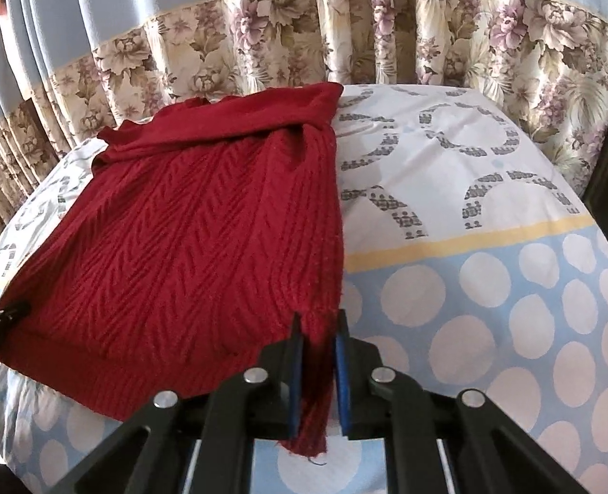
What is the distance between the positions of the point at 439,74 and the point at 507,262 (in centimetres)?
55.5

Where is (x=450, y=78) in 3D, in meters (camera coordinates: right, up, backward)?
(0.366, 0.427, -0.589)

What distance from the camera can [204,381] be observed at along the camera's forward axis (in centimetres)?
16.2

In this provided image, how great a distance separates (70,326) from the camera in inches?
7.80

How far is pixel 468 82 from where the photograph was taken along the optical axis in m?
0.548

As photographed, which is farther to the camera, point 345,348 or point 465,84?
point 465,84

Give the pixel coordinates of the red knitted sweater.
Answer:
(183, 234)

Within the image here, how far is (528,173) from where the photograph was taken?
0.267 metres

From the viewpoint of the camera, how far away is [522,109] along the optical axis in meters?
0.457

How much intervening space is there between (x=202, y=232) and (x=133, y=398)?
15.6 centimetres

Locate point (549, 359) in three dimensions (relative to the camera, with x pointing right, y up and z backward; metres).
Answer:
(0.166, -0.078, -0.138)

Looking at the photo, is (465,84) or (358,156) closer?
(358,156)

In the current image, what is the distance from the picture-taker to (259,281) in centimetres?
20.1

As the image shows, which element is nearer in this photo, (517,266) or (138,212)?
(517,266)

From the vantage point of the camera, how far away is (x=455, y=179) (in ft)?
0.900

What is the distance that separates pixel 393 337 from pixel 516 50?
0.601m

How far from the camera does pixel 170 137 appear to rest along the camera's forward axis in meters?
0.387

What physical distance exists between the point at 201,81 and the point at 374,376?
816 millimetres
